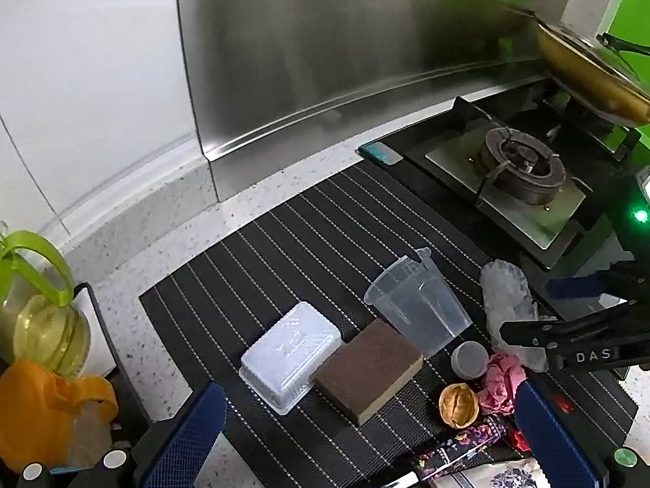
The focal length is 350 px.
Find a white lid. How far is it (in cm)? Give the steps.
Position in the image: (280, 364)
Edge pixels: (265, 332), (312, 374)
Size in pixels = sqrt((312 - 265)^2 + (374 - 332)^2) = 63 px
Physical size: about 4.5 cm
Distance = focal length * physical size / size in pixels = 350 * 4.5 / 63 = 25.0 cm
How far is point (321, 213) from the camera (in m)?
0.352
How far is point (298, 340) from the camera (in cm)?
24.0
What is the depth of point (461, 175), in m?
0.397
